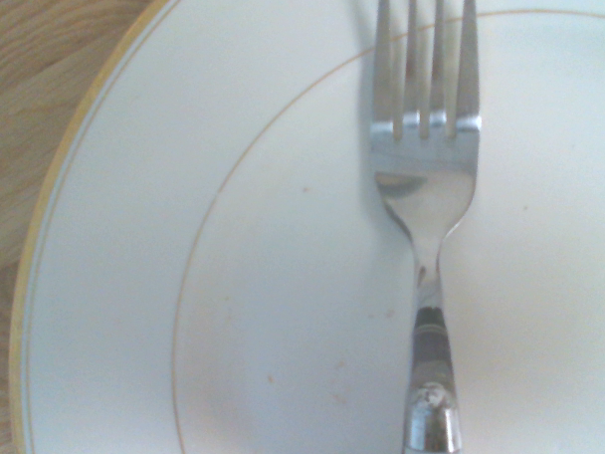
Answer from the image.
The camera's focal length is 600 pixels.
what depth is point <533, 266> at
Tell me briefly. Relative to the camera, point <533, 266> sits at a depth of 6.0 inches.
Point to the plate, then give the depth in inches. <133, 284>, 6.4 inches
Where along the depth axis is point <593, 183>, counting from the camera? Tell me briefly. The depth of point <593, 183> is 5.9 inches.
